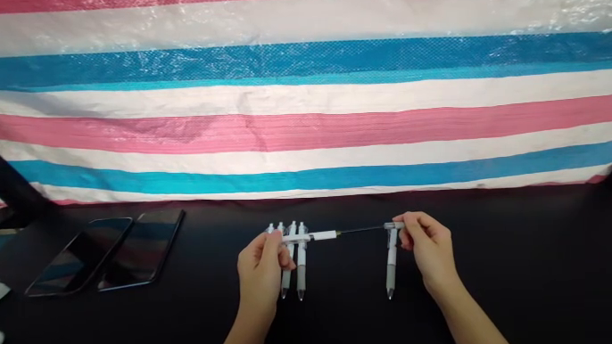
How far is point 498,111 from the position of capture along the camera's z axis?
35.8cm

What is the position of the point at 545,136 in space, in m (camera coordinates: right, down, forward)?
(0.389, -0.071, 0.415)

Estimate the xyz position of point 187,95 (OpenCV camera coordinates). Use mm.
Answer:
(-161, -138, 380)

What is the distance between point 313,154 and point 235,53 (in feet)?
0.691

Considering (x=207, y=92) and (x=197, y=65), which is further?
(x=207, y=92)

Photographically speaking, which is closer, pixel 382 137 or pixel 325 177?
pixel 382 137

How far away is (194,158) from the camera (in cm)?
44.0

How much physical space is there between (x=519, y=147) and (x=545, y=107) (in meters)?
0.101

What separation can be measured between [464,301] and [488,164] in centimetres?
27.3

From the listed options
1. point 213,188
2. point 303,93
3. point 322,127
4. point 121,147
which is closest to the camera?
point 303,93

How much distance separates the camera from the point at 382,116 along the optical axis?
366 mm

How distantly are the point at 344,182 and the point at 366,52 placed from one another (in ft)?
0.976

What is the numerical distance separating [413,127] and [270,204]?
0.348 m

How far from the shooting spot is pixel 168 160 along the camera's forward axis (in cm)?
45.2

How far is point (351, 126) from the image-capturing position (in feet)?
1.254

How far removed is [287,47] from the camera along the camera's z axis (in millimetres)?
283

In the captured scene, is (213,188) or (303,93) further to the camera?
(213,188)

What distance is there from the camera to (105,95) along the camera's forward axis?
1.322 ft

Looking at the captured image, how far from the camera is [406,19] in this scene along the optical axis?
251mm

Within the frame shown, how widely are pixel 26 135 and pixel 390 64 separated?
54.8 centimetres

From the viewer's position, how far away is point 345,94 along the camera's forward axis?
33.9 cm

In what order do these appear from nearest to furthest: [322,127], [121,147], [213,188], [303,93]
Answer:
1. [303,93]
2. [322,127]
3. [121,147]
4. [213,188]

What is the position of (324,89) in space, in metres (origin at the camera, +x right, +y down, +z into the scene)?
(0.023, -0.137, 0.339)
